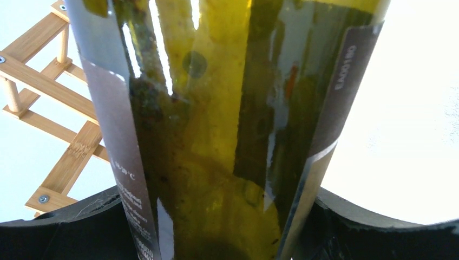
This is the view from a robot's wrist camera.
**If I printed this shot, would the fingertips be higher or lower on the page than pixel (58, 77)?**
lower

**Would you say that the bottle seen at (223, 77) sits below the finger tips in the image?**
no

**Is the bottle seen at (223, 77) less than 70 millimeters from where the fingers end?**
no

